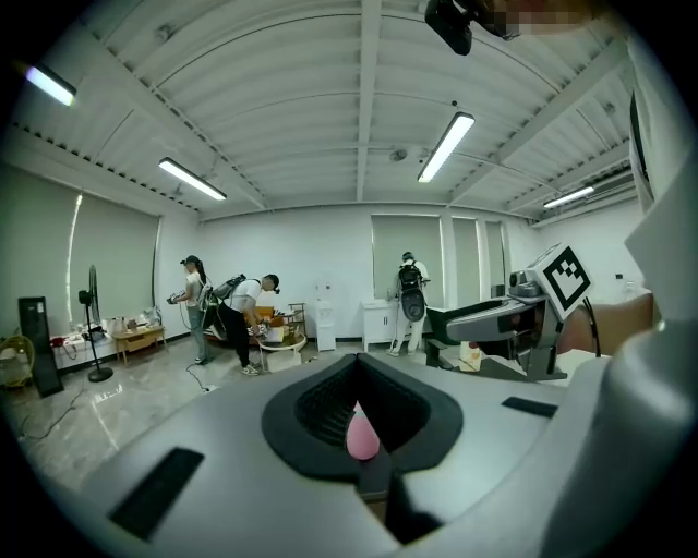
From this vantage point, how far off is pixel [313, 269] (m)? 3.08
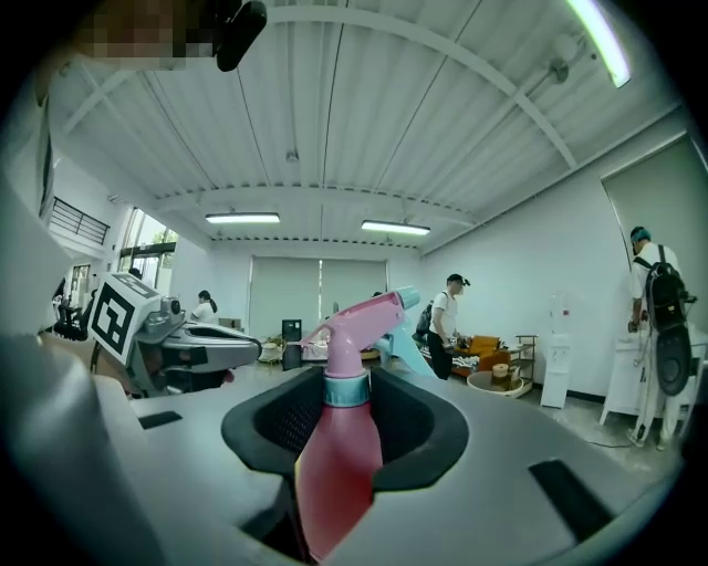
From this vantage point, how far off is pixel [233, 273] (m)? 3.43
